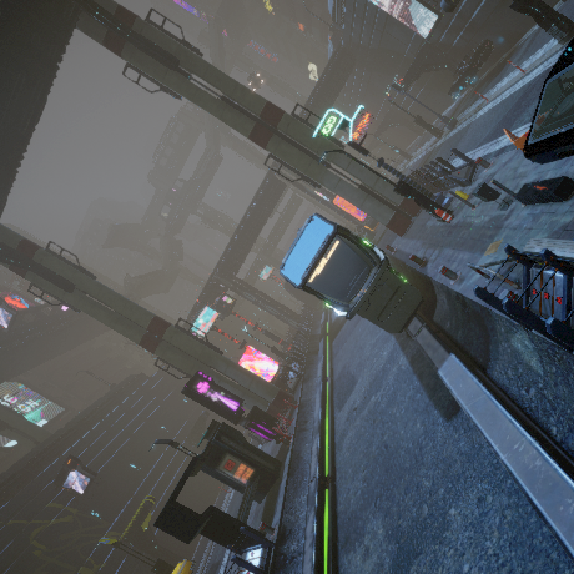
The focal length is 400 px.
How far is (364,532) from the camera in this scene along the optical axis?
1017 cm

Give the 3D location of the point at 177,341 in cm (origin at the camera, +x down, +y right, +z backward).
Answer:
(347, -670, -2485)

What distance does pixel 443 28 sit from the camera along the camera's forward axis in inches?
1102

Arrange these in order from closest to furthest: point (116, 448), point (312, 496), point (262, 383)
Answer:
point (312, 496)
point (262, 383)
point (116, 448)

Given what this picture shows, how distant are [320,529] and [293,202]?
214 feet

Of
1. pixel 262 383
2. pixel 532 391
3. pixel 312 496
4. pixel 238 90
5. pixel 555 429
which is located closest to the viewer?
pixel 555 429

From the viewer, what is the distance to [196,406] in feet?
146

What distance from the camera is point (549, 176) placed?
981 centimetres

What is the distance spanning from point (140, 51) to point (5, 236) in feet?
43.7

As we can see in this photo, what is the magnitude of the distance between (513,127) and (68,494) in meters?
32.7

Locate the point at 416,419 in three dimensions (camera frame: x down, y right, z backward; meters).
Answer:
(3.89, 3.77, -11.19)

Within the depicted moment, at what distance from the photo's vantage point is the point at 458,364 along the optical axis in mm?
9262

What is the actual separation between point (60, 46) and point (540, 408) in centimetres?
2594

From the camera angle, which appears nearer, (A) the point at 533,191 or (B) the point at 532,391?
(B) the point at 532,391

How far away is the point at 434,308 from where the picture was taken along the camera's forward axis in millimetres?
14397

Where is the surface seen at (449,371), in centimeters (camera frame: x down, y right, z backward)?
(209, 400, -947)

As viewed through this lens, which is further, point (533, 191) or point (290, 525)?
point (290, 525)

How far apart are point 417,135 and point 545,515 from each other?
53876mm

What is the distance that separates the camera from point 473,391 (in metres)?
8.05

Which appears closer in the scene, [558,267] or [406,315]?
[558,267]

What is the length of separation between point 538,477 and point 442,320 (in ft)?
27.3

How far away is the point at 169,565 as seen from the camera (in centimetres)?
2056

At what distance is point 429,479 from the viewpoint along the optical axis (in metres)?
8.89
